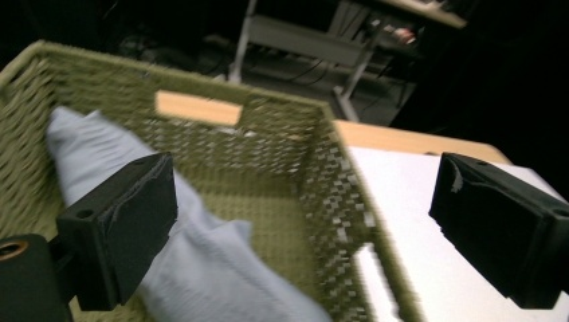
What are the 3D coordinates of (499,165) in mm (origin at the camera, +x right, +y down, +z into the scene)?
(456, 9, 612)

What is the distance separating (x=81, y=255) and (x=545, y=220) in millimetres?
98

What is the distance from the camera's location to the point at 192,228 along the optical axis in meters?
0.216

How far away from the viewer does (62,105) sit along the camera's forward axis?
0.851 ft

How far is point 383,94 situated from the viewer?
2325 millimetres

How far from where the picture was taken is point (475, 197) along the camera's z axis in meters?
0.077

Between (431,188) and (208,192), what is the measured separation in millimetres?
351

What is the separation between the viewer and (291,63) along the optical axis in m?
2.176

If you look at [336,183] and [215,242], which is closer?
[215,242]

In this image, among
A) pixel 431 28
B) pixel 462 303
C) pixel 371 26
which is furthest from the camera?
pixel 371 26

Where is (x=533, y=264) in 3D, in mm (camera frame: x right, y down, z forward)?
(55, 23, 64)

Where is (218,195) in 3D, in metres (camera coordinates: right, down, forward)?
(-0.073, 0.037, 0.319)

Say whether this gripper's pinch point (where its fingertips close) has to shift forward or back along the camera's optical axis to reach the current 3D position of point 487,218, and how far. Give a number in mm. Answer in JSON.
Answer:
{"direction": "back", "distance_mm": 40}

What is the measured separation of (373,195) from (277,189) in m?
0.145

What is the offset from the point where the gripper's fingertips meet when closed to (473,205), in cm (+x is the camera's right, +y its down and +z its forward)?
(4.1, 0.5, -3.5)

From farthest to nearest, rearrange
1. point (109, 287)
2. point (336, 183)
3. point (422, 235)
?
point (422, 235) > point (336, 183) > point (109, 287)

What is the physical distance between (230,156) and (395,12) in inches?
43.54

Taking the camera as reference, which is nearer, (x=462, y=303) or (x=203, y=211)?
(x=203, y=211)

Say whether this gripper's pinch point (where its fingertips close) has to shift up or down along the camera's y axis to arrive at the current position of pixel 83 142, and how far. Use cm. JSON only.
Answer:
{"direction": "up", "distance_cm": 2.3}

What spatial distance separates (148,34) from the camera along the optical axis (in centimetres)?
177.1

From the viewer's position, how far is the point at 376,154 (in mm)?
482

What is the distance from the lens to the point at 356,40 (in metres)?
2.201

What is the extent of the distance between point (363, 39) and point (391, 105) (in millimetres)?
537

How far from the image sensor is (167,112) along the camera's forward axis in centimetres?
41.4

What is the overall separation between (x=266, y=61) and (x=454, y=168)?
2.124m

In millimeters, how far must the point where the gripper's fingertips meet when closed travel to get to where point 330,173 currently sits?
168

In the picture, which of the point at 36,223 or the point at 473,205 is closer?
the point at 473,205
